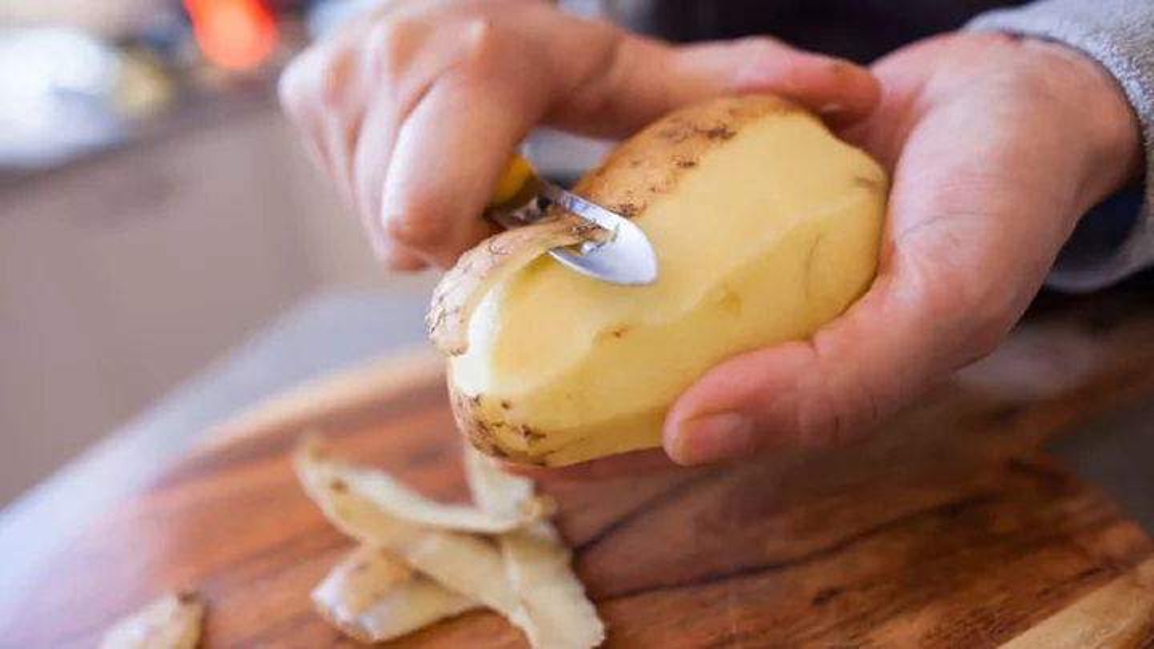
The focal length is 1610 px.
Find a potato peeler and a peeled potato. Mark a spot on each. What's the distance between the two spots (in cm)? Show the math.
Potato peeler: pixel (590, 255), depth ≈ 37.4 cm
Peeled potato: pixel (706, 305), depth ≈ 38.2 cm
Offset in the image plane ≈ 3.0 cm
Depth offset = 38.2 − 37.4 = 0.8 cm
Total distance = √(offset in the image plane² + depth offset²) = √(3.0² + 0.8²) = 3.1 cm
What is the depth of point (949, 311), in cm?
38.3
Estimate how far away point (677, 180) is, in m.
0.40
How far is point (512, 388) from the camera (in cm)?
36.9
